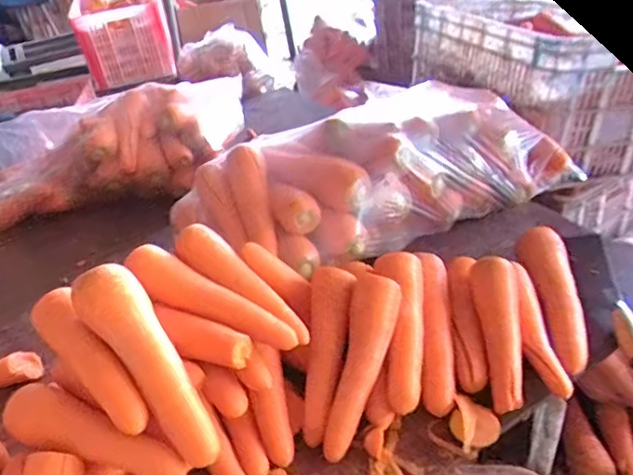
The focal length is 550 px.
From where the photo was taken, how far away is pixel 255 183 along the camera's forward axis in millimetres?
753

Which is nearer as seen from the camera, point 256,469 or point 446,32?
point 256,469

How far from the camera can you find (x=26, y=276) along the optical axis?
0.943 meters

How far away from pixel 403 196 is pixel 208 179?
0.904ft

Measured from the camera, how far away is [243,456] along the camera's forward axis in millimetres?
591

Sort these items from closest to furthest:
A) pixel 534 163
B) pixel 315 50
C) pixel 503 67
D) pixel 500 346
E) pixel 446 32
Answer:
pixel 500 346
pixel 534 163
pixel 503 67
pixel 446 32
pixel 315 50

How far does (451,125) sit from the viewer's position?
2.600 ft

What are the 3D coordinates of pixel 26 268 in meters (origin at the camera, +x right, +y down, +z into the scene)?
(-0.504, 0.054, 0.958)

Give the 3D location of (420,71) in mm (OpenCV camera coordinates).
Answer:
(243, -389, 1290)

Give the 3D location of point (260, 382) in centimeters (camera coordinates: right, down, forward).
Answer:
(-6.0, 15.4, 58.5)

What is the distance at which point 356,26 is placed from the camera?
2001mm

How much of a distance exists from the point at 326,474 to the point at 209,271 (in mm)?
263

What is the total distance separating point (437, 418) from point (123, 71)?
75.47 inches

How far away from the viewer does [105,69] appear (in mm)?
2007

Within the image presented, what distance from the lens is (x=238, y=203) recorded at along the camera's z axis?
75.1cm

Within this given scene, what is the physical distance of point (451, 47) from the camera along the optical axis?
1171 millimetres

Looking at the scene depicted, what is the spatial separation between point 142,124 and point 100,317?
60.4cm

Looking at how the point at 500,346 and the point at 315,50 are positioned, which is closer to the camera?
the point at 500,346

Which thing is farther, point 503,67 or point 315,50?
point 315,50

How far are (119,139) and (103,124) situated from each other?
50 mm

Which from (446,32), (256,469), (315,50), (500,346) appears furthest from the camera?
(315,50)

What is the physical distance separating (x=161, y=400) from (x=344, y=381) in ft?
0.672

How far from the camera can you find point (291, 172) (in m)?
0.753
